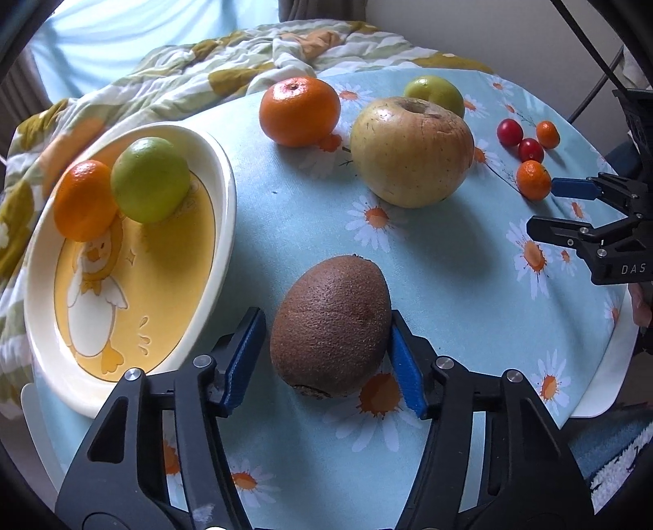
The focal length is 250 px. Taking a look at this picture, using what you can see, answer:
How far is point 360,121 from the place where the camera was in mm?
122

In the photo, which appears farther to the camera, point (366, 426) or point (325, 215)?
point (325, 215)

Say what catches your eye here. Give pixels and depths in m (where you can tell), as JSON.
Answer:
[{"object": "brown kiwi", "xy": [332, 328], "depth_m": 0.090}, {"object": "small mandarin", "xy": [84, 200]}, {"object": "yellowish apple", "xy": [410, 153], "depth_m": 0.106}, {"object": "large mandarin", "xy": [300, 111], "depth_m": 0.142}, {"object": "duck plate", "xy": [212, 253]}, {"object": "green fruit", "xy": [150, 186], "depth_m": 0.110}]

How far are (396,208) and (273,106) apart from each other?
4.12 inches

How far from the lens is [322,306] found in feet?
0.309

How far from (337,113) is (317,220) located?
7.9cm

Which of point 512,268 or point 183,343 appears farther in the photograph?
point 512,268

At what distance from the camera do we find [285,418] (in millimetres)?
103

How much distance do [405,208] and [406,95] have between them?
3.93 inches

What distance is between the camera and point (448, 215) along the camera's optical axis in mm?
155

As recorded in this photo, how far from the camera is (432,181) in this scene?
114 millimetres

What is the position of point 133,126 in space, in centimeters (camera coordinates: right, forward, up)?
(-44.7, 40.5, 28.8)

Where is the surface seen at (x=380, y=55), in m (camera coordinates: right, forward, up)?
(0.181, 0.628, 0.638)

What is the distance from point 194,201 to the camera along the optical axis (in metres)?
0.144

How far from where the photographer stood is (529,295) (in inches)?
5.17

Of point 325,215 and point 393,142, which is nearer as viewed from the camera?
point 393,142

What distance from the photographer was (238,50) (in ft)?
2.080

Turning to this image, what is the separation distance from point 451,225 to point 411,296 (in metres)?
0.059
